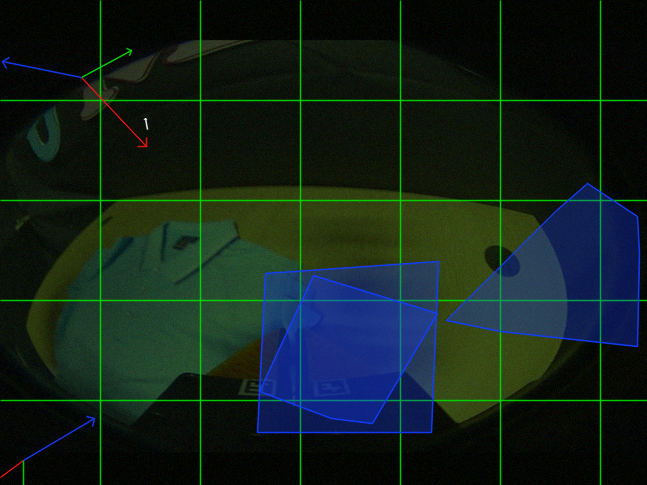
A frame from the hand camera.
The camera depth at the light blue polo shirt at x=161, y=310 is 0.173 m.
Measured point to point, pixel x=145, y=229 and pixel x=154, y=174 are 0.146 m apart.
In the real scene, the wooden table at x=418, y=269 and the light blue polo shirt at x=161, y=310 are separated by 0.317 m, point to point.
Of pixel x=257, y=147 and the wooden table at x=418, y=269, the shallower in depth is the wooden table at x=418, y=269.
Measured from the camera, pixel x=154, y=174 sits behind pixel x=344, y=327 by 0.123 m.
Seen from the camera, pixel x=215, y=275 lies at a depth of 0.212 m.
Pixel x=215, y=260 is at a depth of 0.228 m.
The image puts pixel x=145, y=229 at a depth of 0.286 m.
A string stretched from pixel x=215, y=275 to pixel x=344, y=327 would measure 0.158 m.
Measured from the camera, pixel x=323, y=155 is 0.270 m away.
